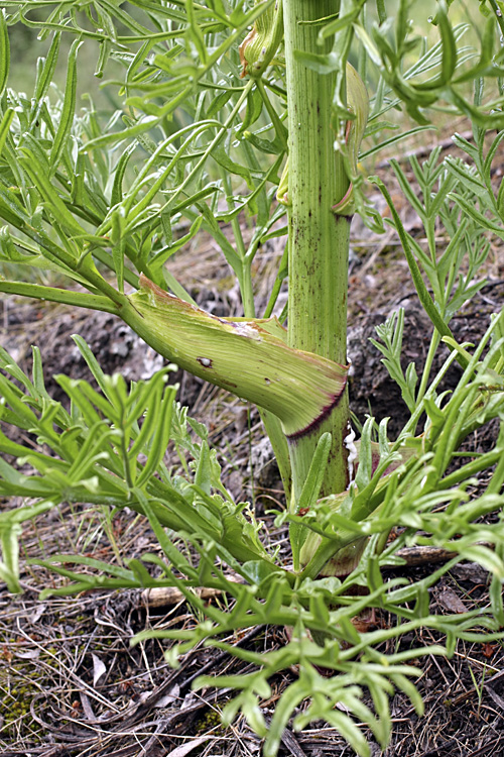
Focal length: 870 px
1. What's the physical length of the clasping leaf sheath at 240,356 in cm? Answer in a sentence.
That's around 9.5 cm.
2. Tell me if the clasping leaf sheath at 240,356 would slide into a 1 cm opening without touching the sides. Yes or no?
No
